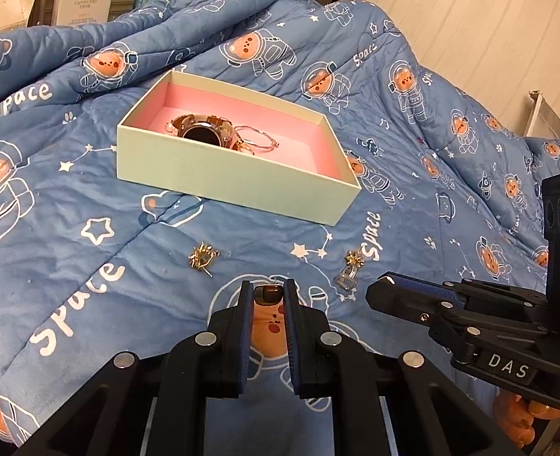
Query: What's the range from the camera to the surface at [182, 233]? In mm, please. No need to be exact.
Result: The surface at [182, 233] sits about 177 millimeters away.
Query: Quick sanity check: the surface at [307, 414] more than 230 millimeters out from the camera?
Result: No
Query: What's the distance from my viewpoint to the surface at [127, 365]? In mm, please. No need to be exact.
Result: I'd say 63 millimeters.
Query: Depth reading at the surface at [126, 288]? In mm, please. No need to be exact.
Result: Around 132 millimeters.
